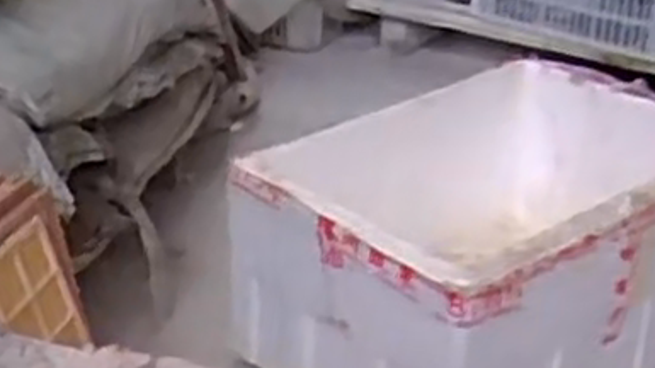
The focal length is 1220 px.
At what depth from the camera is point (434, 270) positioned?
1.136 meters

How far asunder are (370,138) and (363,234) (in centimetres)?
27.2

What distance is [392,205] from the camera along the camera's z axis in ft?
5.119

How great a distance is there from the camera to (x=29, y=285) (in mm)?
1099

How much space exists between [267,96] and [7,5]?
86.1 centimetres

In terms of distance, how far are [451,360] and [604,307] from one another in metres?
0.208

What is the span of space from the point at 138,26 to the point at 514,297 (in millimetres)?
676

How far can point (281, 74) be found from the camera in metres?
2.296

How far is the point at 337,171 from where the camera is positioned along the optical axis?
1484mm

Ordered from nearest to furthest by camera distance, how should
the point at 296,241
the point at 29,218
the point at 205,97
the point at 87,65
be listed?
the point at 29,218 < the point at 296,241 < the point at 87,65 < the point at 205,97

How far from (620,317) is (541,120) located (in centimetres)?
35.3

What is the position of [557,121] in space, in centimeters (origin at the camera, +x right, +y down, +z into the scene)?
(29.1, -7.9, 158.8)

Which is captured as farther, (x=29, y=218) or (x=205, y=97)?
(x=205, y=97)

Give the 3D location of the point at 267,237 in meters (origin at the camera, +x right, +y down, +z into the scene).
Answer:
(-0.063, 0.057, 1.289)

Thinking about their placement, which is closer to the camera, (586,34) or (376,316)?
(376,316)

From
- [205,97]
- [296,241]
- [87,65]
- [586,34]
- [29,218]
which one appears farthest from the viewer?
[586,34]

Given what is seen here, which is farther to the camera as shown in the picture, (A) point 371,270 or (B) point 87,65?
(B) point 87,65

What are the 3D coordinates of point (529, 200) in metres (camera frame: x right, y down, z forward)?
(0.265, 0.021, 1.640)

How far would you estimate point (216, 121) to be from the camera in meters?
1.991

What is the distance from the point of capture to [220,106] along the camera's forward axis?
6.569 ft

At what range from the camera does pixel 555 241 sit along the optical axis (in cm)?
121.1

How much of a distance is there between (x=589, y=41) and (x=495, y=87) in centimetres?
51.3

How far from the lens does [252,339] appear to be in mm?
1379
